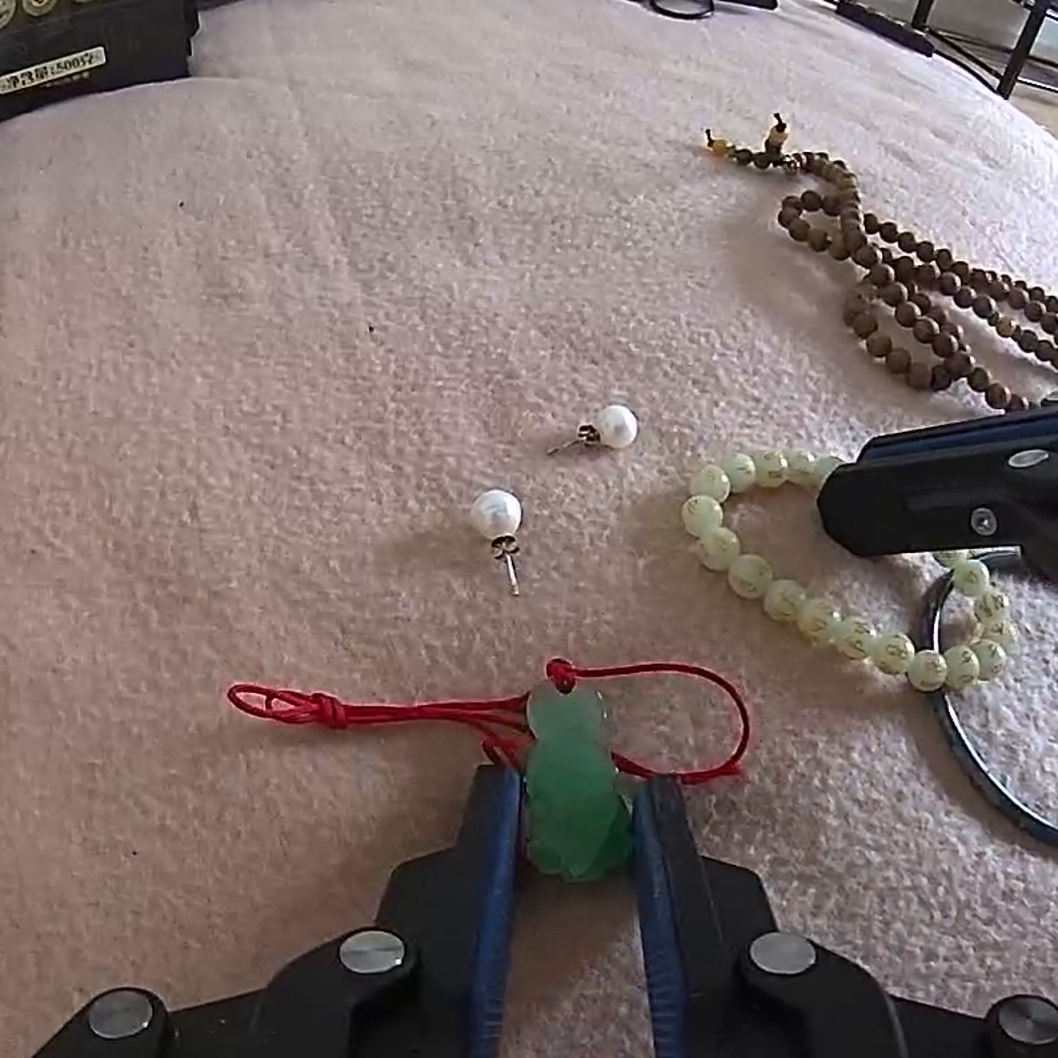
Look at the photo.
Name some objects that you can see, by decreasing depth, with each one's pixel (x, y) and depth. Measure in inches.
pearl earring: [616, 427], 6.3 in
pearl earring: [496, 515], 5.6 in

